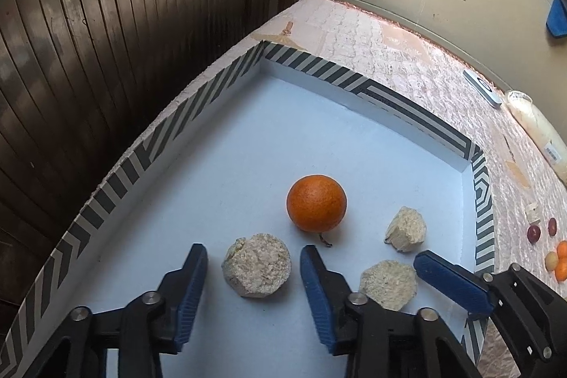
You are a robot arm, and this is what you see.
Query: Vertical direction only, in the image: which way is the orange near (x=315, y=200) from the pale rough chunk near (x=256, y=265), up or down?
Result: up
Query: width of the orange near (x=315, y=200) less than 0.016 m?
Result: no
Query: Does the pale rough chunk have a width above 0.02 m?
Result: yes
